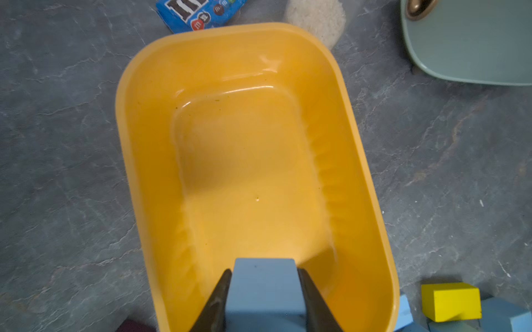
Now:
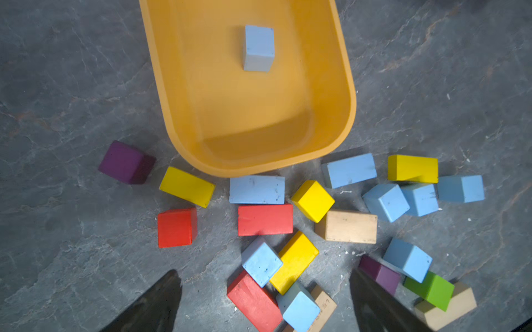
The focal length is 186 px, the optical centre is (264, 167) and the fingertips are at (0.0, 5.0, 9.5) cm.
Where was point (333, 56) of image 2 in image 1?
[365, 220]
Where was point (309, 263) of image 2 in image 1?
out of view
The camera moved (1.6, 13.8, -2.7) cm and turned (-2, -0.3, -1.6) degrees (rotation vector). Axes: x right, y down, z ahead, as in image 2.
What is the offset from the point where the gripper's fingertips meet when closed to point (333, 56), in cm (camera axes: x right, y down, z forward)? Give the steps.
Match in image 1: (365, 220)
Lens distortion: small
Corrected for the turn = (365, 220) rotated by (2, 0.3, 1.6) degrees = (364, 216)
Shift in y = 216 − 56 = 160 px
Pixels from centre = 216 − 167 = 49 px
Depth = (focal length × move down − pixels from centre × move ahead) / shift = (186 × 13.8 − 49 × (-2.7)) / 160 = (2566.8 − (-132.3)) / 160 = 2699.1 / 160 = 16.9 cm
Right of the camera ≈ 6.3 cm
Down from the camera ≈ -9.5 cm
From the fingertips = (right, down, depth) − fingertips = (6.3, -9.5, 16.9) − (0.0, 5.0, 9.5) = (6.3, -14.5, 7.4) cm
Would closing now pinch that exact spot? no
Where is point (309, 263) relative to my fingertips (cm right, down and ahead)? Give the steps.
Match in image 1: out of view, so can't triangulate
Estimated depth ≈ 20.5 cm
Right of the camera ≈ 4.9 cm
Down from the camera ≈ 9.9 cm
From the fingertips = (right, down, depth) − fingertips = (4.9, 9.9, 20.5) − (0.0, 5.0, 9.5) = (4.9, 4.9, 11.0) cm
Would closing now pinch that exact spot? no
